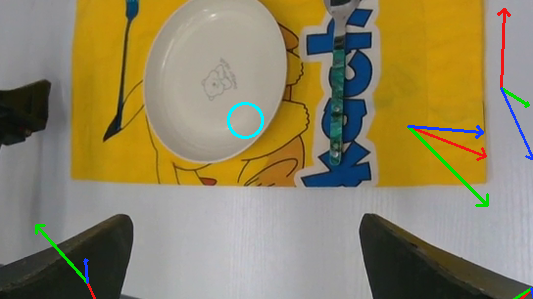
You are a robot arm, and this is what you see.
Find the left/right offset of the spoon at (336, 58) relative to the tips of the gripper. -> right: 8.7 cm
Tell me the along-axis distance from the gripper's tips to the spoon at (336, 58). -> 25.3 cm
